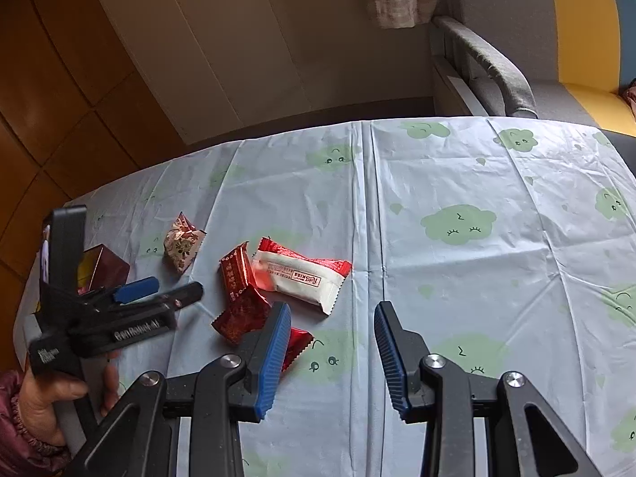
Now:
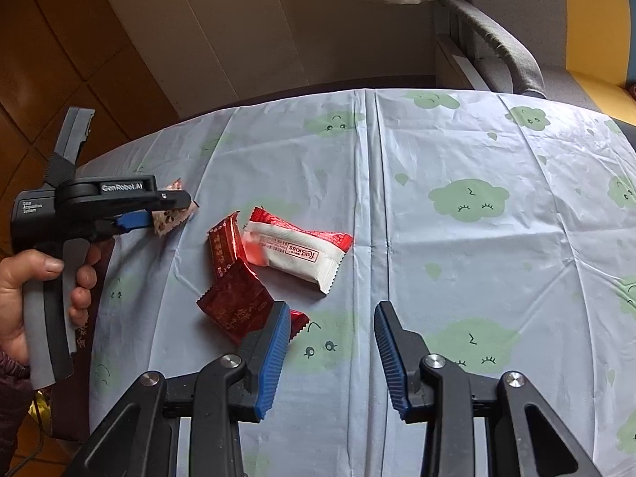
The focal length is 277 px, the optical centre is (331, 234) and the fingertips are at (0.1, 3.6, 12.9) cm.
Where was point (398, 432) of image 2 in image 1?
[396, 436]
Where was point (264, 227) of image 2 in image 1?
[272, 256]
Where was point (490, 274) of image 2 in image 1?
[478, 292]
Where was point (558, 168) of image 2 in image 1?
[545, 187]
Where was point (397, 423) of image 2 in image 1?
[396, 427]
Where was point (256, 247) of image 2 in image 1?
[264, 274]
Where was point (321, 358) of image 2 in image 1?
[325, 372]
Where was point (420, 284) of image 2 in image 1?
[413, 303]
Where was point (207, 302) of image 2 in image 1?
[221, 323]
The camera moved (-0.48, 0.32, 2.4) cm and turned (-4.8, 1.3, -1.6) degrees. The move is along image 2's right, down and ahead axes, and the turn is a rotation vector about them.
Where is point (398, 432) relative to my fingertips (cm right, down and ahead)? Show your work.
Match in image 1: (396, 436)
Lens distortion: too large to triangulate
Estimated depth ≈ 13.5 cm
Right of the camera ≈ 4.1 cm
Down from the camera ≈ 12.2 cm
From the fingertips = (right, down, depth) − fingertips = (4.1, 12.2, 13.5) − (0.1, 3.6, 12.9) = (4.0, 8.6, 0.6) cm
Would closing now pinch that exact spot? no
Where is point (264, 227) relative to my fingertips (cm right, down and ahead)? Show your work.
Match in image 1: (272, 256)
Lens distortion: small
Corrected for the turn = (272, 256) rotated by (4.8, -1.3, 1.6) degrees = (265, 231)
Shift in y = 231 − 227 = 4 px, too small to triangulate
Estimated depth ≈ 21.4 cm
Right of the camera = (x − centre x) × depth / focal length = (264 − 331) × 21.4 / 277 = -5.2 cm
Down from the camera = (y − centre y) × depth / focal length = (227 − 234) × 21.4 / 277 = -0.5 cm
From the fingertips = (right, down, depth) − fingertips = (-5.2, -0.5, 21.4) − (0.1, 3.6, 12.9) = (-5.3, -4.1, 8.5) cm
Would closing now pinch that exact spot? no
